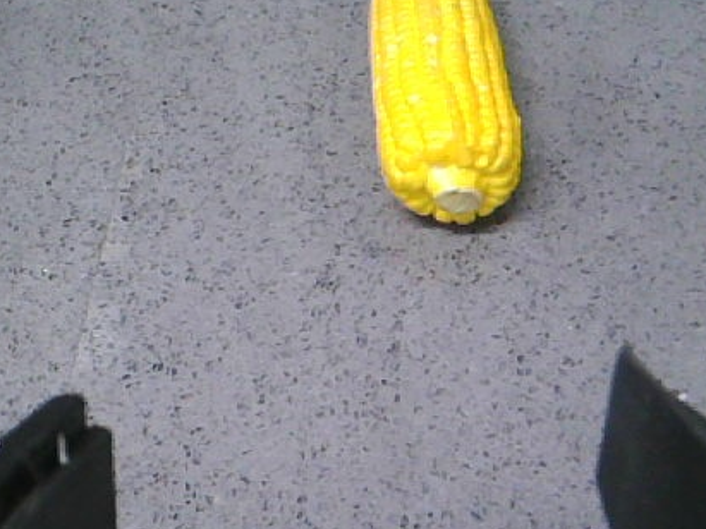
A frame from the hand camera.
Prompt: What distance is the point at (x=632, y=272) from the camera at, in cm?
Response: That's 30.1 cm.

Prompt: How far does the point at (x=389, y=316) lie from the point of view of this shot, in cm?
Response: Maybe 29.5 cm.

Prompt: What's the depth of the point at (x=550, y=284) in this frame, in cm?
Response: It's about 30.0 cm away.

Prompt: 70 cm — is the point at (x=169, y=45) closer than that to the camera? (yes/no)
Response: Yes

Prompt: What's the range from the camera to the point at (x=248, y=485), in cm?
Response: It's roughly 26.5 cm from the lens.

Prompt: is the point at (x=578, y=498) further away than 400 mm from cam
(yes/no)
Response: No

